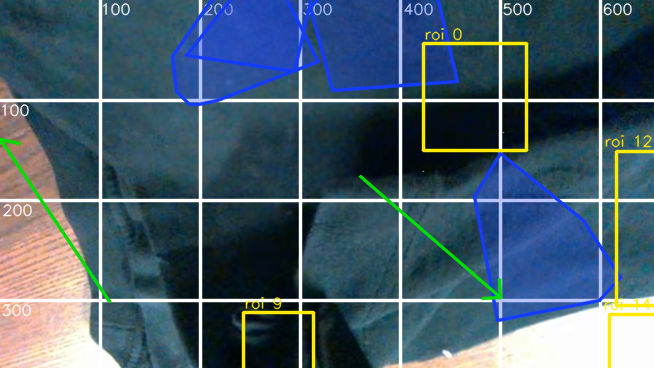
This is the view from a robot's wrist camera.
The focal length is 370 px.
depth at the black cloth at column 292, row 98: 12 cm
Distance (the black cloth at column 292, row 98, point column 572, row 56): 9 cm
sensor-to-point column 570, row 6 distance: 11 cm
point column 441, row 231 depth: 13 cm
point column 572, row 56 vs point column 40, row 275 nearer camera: point column 572, row 56
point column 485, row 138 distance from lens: 13 cm
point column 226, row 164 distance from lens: 13 cm
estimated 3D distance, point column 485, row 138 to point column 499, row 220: 3 cm
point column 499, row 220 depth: 13 cm
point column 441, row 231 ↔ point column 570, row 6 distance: 8 cm
